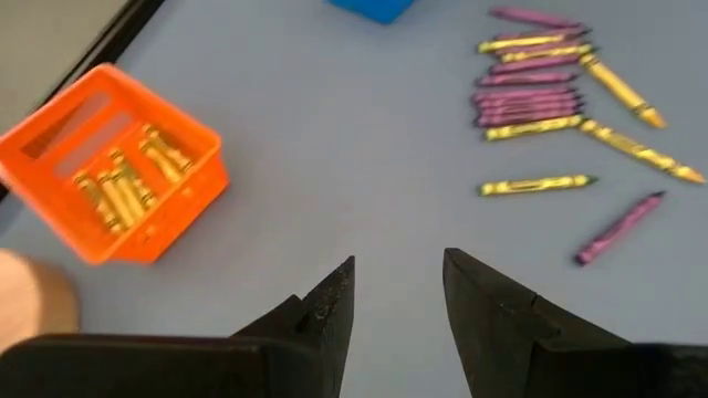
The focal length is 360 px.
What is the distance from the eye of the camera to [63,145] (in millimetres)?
298

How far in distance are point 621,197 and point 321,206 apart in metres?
0.23

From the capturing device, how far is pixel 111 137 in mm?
324

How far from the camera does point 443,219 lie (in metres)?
0.27

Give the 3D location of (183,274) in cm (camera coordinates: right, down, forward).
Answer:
(-13.2, 5.5, 27.0)

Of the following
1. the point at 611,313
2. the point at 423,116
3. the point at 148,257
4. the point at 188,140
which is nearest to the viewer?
the point at 611,313

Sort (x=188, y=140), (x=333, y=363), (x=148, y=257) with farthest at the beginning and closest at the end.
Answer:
(x=188, y=140)
(x=148, y=257)
(x=333, y=363)

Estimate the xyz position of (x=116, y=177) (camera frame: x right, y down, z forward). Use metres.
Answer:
(-0.205, -0.021, 0.303)

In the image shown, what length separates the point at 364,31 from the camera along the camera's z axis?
0.37m

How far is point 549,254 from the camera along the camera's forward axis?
256 mm

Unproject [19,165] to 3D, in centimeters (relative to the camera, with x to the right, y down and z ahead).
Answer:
(-26.0, -2.9, 27.3)

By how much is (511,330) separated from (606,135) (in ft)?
0.97

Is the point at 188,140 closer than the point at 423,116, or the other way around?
the point at 188,140

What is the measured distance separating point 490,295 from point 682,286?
10.16 inches

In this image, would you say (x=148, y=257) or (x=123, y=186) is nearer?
(x=148, y=257)

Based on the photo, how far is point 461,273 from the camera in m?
0.08

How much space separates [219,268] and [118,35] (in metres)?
0.30

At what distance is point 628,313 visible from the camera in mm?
235

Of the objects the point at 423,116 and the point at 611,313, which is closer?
the point at 611,313

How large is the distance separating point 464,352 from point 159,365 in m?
0.07

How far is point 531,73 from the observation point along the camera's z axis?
12.97 inches

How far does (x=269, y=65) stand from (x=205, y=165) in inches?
6.29

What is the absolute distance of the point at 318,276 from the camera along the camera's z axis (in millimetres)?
262
